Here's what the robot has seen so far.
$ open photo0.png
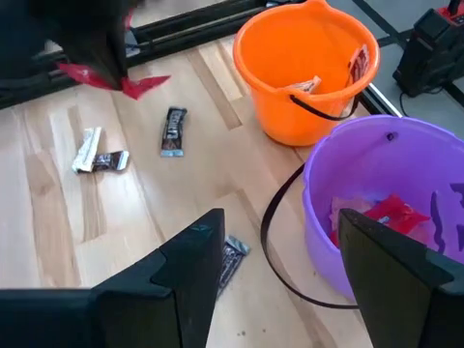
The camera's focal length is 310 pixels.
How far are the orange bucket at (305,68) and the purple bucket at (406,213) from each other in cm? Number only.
24.5
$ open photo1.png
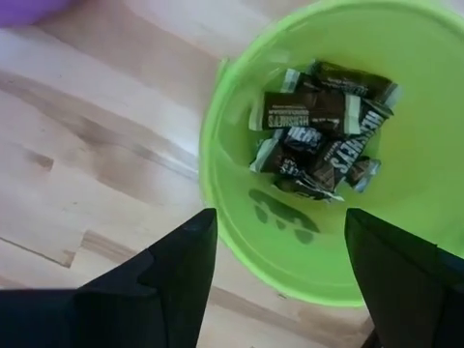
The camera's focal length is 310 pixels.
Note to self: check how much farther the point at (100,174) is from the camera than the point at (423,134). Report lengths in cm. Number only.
7.5
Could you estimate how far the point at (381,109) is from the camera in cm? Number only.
21.6
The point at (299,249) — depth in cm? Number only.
19.4
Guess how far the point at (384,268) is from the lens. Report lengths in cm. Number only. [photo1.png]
7.9
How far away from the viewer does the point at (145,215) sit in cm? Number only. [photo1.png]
27.5
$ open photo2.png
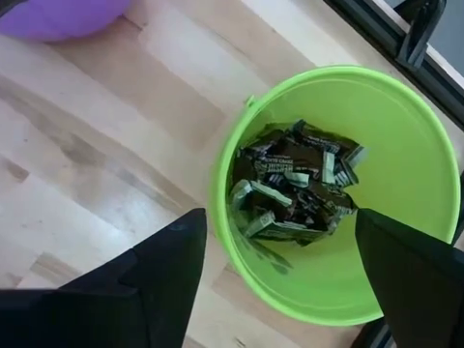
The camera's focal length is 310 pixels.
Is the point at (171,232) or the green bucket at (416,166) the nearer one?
point at (171,232)
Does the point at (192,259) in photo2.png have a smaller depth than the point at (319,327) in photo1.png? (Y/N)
Y.
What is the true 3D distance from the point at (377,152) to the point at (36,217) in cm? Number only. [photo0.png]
42.9
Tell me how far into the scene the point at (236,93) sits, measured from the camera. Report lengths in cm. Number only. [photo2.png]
27.7
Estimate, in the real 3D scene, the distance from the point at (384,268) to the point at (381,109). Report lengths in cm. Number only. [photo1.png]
16.8
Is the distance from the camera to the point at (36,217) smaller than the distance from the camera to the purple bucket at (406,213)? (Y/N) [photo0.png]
N.
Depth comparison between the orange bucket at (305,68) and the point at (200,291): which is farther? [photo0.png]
orange bucket at (305,68)
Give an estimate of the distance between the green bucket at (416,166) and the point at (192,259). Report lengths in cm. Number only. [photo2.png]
17.9
